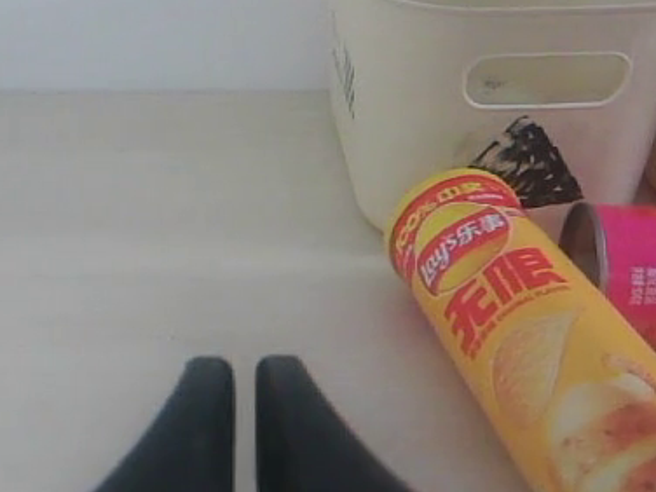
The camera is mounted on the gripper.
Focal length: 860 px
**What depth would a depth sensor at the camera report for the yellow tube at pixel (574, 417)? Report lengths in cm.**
32

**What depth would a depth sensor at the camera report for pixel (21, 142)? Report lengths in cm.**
61

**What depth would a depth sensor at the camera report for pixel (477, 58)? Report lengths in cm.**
43

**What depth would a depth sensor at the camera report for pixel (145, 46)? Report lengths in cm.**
67

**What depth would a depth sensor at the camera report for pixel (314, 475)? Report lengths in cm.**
8

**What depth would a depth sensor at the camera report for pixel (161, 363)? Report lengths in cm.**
42

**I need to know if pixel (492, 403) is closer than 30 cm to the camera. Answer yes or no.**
no

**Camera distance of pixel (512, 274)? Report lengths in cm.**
37

